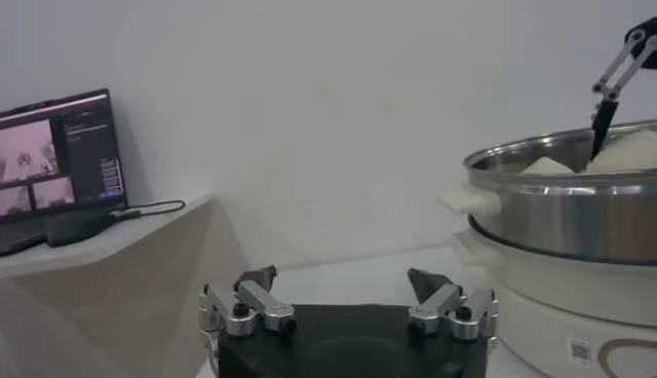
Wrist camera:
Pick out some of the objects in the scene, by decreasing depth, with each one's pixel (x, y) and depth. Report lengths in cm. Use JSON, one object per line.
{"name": "black laptop", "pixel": [56, 156], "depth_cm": 72.3}
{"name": "white wall shelf", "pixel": [41, 258], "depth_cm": 43.4}
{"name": "white steamed bun", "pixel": [544, 165], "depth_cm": 43.1}

